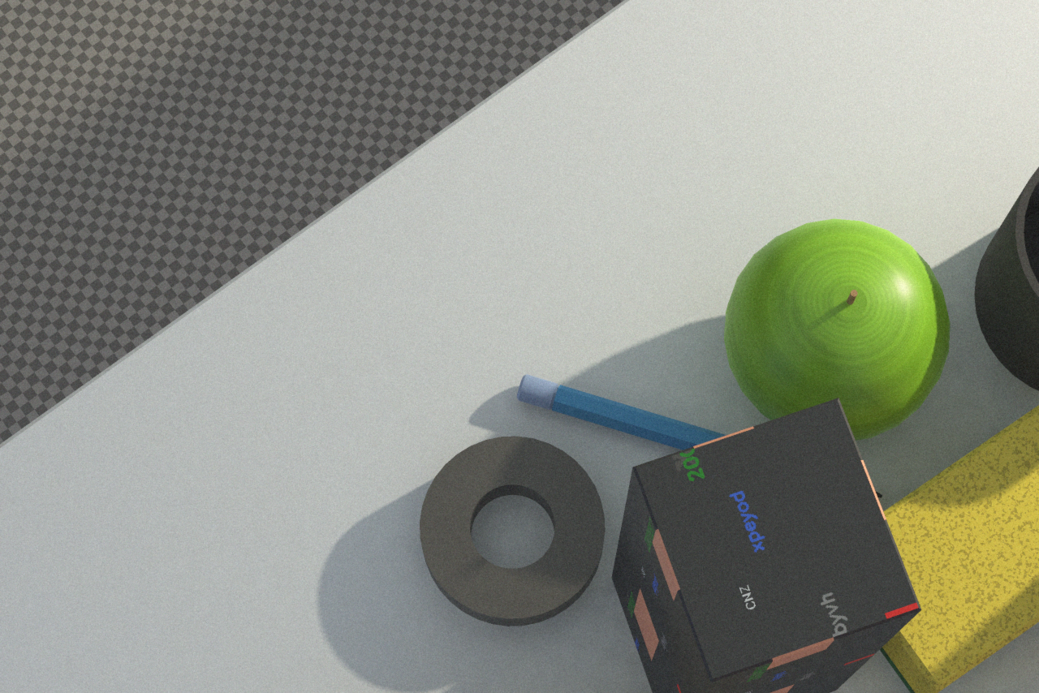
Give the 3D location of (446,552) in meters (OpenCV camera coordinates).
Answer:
(-0.027, 0.077, 0.843)

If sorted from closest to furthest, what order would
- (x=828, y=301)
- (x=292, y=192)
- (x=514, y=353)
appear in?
(x=828, y=301) → (x=514, y=353) → (x=292, y=192)

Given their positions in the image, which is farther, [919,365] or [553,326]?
[553,326]

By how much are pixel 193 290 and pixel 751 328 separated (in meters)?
1.024

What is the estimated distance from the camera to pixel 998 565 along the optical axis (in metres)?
0.818

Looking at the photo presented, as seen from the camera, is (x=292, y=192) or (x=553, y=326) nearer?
(x=553, y=326)

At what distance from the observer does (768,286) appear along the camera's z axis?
2.688ft

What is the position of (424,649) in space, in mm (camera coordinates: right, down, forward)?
(-36, 115, 852)

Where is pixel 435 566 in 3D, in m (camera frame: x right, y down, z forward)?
(-0.031, 0.082, 0.841)

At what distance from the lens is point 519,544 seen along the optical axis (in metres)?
0.863

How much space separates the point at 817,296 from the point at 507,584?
15.7 cm

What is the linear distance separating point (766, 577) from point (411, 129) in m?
1.196

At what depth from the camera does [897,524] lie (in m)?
0.822

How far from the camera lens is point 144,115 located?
1.825 meters

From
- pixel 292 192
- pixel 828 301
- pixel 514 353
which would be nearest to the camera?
pixel 828 301

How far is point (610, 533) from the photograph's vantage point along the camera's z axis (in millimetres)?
864

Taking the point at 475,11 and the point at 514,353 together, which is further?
the point at 475,11

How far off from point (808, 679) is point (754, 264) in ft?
0.531

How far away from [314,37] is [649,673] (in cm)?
109.8

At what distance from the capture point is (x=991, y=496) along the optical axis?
32.47 inches

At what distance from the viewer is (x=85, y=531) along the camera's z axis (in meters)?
0.865

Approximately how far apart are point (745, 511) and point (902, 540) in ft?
0.566

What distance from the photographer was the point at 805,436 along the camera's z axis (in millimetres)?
671
